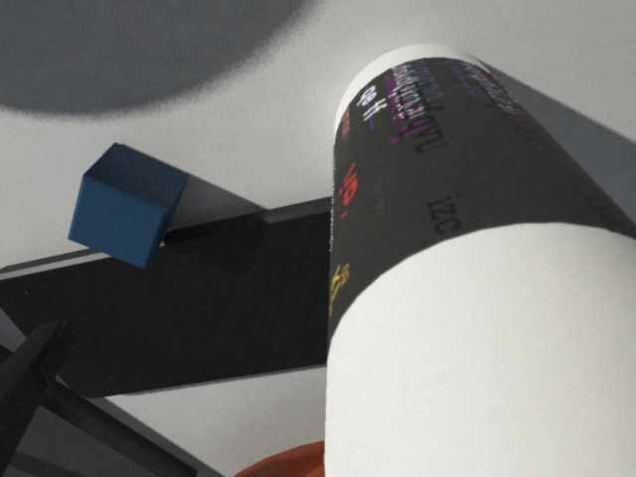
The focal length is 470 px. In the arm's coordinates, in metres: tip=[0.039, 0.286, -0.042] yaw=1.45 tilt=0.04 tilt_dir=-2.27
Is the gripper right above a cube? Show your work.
Cube: pixel (126, 205)
Where the gripper would land: (288, 239)
Offset right in the picture: about -0.043 m
Offset up in the picture: about 0.020 m
Picture right, in the arm's axes = (cos(yaw), sin(yaw)) = (cos(1.45), sin(1.45)) = (0.121, 0.993)
Picture up, in the arm's axes = (-sin(yaw), cos(yaw)) = (-0.993, 0.121)
Move = offset right * picture right + offset up * picture up = -0.043 * (0.121, 0.993) + 0.020 * (-0.993, 0.121) = (-0.025, -0.040) m
New position = tip + move = (0.039, 0.286) + (-0.025, -0.040) = (0.014, 0.246) m
Length of the move = sqrt((-0.025)^2 + (-0.040)^2) = 0.047 m
Lined up (within 0.02 m)? 0.047 >= 0.02, so no
